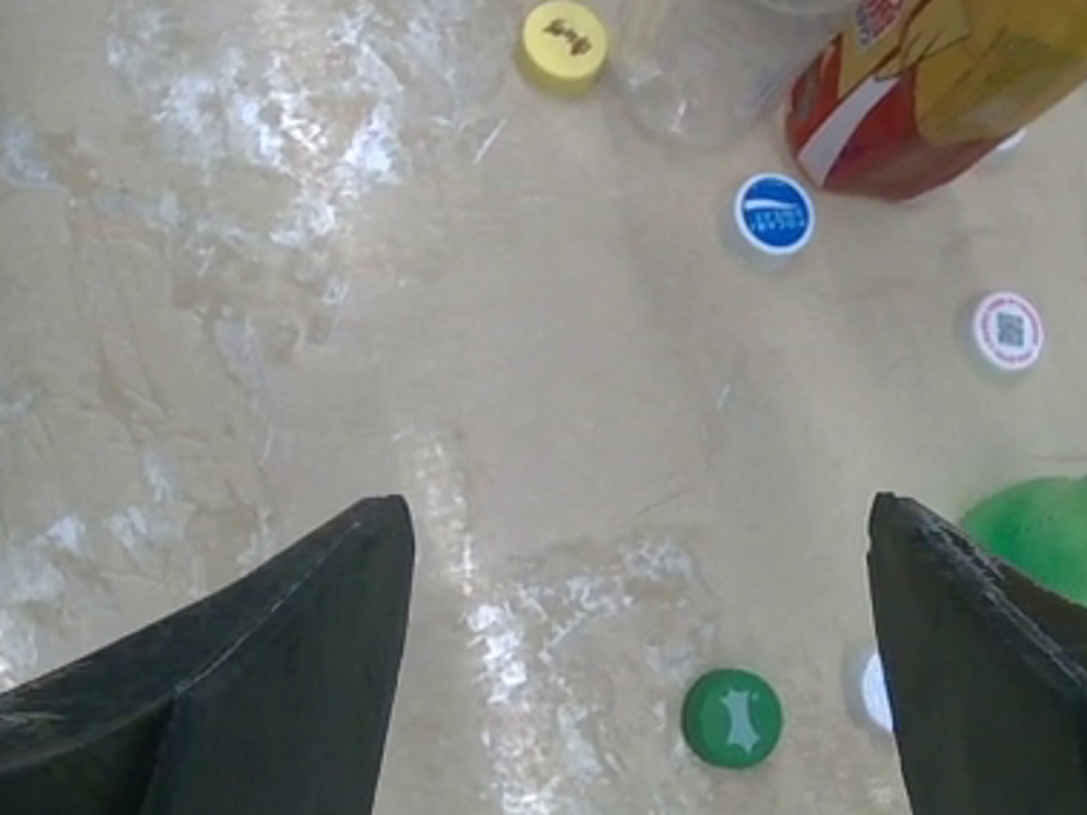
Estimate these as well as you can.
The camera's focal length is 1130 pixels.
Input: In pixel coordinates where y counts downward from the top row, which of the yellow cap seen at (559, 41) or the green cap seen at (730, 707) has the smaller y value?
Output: the yellow cap
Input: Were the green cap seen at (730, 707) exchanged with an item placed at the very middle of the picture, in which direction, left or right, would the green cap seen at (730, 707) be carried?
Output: left
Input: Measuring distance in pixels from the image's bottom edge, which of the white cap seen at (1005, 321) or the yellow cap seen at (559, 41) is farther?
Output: the yellow cap
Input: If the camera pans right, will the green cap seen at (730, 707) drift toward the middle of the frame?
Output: yes
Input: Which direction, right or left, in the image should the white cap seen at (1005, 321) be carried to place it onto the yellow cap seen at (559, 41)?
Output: left
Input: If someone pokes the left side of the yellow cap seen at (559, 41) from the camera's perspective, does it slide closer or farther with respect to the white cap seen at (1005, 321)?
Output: closer
